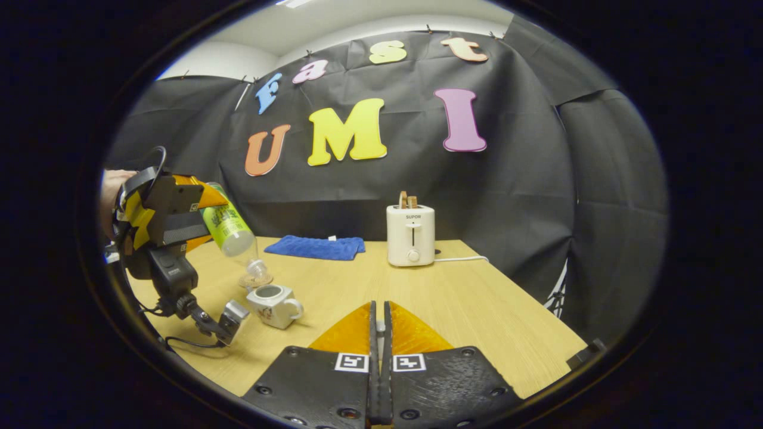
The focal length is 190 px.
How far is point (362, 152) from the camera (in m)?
0.702
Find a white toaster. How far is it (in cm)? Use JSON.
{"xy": [409, 221], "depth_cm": 46.0}
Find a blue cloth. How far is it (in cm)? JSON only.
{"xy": [292, 246], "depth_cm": 62.5}
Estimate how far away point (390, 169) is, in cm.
68.0
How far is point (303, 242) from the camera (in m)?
0.673
